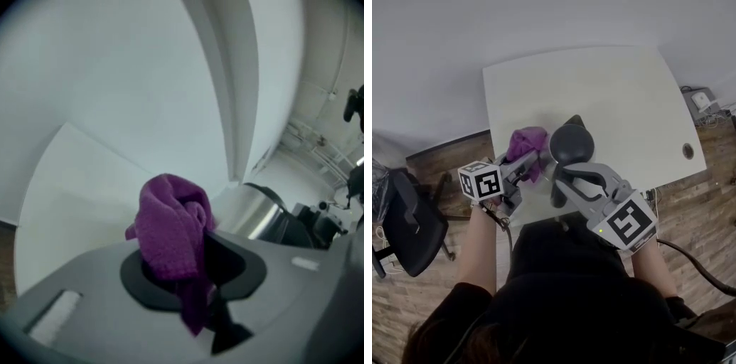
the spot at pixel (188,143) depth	52.6 centimetres
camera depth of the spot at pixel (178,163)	59.1 centimetres
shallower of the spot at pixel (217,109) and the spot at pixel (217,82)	the spot at pixel (217,82)
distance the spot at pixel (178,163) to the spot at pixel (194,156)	11.8 centimetres
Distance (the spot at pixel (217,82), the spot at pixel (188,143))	32.3 centimetres
